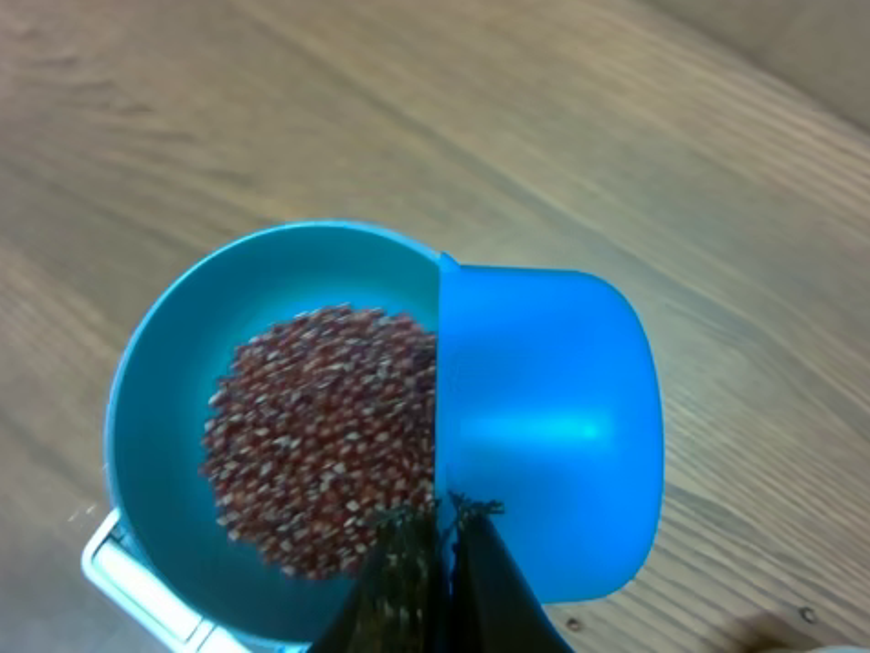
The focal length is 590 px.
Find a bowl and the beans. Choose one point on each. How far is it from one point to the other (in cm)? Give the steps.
Bowl: at (150, 397), depth ≈ 25.4 cm
Beans: at (315, 434), depth ≈ 27.7 cm
Difference across the image ≈ 6.8 cm
Depth difference = 27.7 - 25.4 = 2.3 cm
Total distance = sqrt(difference across the image^2 + depth difference^2) = sqrt(6.8^2 + 2.3^2) = 7.2 cm
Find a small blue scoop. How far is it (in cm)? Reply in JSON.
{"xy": [543, 434], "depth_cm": 10.5}
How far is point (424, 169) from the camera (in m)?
0.366
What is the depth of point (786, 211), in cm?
36.4
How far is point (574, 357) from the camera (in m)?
0.111
